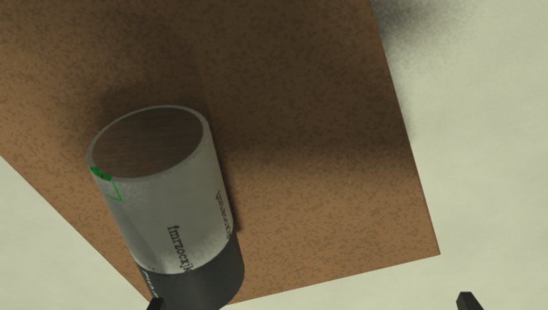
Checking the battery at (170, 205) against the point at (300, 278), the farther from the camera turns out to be the point at (300, 278).
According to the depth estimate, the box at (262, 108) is 140 mm from the camera.
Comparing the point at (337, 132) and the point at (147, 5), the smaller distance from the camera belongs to the point at (147, 5).
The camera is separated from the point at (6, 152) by 151 mm.
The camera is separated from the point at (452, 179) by 244 mm.
